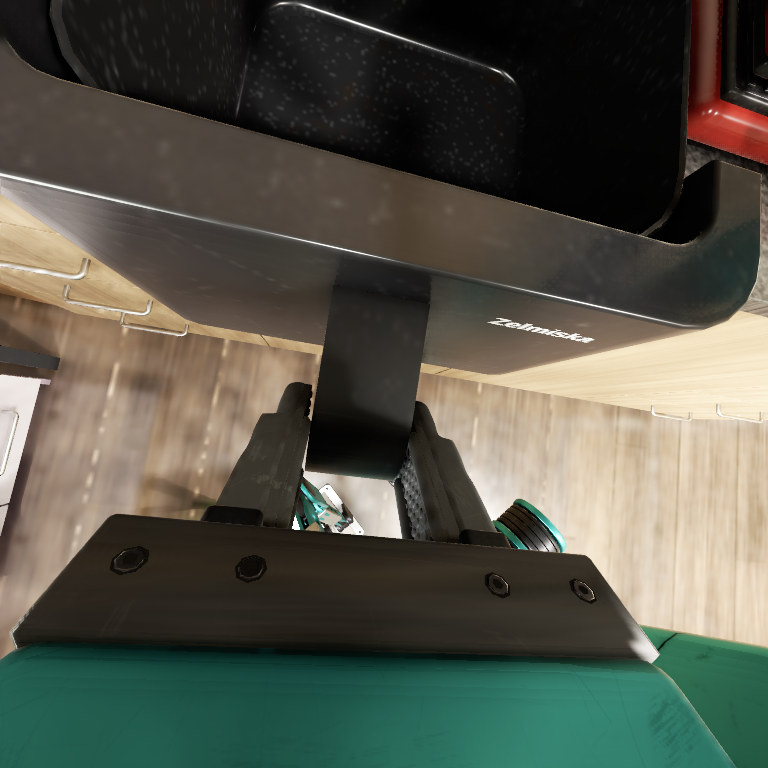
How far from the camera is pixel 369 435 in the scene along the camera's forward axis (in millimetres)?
120

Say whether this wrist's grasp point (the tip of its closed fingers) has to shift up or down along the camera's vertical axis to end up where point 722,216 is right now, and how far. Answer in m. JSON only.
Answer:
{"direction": "up", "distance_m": 0.077}

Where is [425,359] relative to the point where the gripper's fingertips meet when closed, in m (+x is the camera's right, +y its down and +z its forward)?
(0.042, -0.033, 0.075)

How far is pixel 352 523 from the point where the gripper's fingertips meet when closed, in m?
1.060

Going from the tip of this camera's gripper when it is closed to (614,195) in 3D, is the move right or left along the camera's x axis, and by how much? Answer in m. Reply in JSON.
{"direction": "right", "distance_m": 0.127}

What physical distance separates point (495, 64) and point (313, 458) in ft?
1.103

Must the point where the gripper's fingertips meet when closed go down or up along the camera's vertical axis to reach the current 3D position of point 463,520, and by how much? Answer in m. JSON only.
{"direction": "down", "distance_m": 0.020}

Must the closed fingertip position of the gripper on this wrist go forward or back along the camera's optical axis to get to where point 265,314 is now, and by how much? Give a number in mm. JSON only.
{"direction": "forward", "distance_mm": 19}

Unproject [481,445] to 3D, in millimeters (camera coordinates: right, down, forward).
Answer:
(363, 229, 1237)

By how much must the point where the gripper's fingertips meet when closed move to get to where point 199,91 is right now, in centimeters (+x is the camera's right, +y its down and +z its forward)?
(-8.7, -17.6, 2.9)

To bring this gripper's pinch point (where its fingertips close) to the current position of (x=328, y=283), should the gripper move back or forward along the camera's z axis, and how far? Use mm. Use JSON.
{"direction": "back", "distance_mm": 33}

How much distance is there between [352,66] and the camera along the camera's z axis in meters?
0.248

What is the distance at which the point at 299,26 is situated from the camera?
9.59 inches

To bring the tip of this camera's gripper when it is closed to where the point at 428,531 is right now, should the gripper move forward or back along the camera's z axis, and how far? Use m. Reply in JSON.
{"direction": "back", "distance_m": 0.056}

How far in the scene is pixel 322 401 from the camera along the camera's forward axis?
0.117 metres

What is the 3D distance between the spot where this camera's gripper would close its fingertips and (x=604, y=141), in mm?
196

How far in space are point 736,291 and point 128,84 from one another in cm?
24.0

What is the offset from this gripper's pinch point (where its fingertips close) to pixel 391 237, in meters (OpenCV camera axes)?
(0.016, -0.059, -0.055)

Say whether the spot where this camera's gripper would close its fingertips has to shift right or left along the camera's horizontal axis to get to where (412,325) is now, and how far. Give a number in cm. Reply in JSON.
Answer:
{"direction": "right", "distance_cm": 2.4}

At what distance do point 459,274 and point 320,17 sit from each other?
0.948ft
